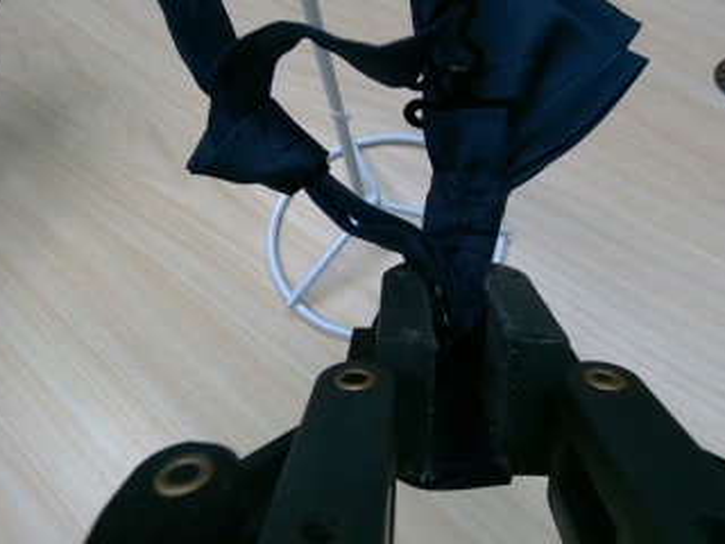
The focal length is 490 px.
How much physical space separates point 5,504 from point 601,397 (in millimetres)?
289

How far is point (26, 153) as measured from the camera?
36.5 centimetres

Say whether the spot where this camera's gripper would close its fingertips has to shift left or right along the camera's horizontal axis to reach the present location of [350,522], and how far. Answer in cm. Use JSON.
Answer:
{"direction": "left", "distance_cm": 2.0}

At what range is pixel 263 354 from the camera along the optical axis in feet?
0.861

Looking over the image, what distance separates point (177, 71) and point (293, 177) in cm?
33.7

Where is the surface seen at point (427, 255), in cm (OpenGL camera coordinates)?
(1.2, 0.3, -9.0)

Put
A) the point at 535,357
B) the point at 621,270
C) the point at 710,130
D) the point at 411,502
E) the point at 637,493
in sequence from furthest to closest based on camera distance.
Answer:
the point at 710,130
the point at 621,270
the point at 411,502
the point at 535,357
the point at 637,493

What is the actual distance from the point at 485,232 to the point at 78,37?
0.456 metres

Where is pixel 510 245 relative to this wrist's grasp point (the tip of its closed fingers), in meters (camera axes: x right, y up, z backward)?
(0.064, 0.021, -0.158)

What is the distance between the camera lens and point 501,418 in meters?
0.078

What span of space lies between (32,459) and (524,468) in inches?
10.52

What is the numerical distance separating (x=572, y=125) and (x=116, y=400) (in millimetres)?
259

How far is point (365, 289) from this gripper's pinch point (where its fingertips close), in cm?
16.1

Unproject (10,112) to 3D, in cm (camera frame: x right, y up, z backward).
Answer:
(-26.0, 11.9, -38.8)

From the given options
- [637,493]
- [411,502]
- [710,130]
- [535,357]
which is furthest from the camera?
[710,130]

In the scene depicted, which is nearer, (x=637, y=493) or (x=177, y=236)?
(x=637, y=493)

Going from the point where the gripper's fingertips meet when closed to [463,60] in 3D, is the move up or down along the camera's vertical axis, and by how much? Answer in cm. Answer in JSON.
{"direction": "up", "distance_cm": 4.4}

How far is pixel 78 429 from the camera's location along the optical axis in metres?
0.261

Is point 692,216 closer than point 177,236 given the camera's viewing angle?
Yes

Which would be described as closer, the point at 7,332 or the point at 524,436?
the point at 524,436

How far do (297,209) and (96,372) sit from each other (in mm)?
140

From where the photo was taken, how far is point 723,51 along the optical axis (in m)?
0.308

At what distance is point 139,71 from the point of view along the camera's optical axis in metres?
0.388

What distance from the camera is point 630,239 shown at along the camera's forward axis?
259 mm

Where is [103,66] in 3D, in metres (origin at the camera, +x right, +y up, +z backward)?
(-0.199, 0.159, -0.397)

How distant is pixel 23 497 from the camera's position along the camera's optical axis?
0.249 metres

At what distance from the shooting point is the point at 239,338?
0.269 meters
